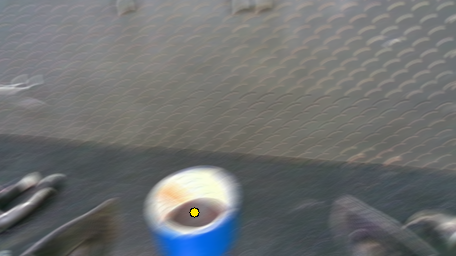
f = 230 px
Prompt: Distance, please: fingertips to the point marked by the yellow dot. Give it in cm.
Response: 20.3 centimetres in a straight line.

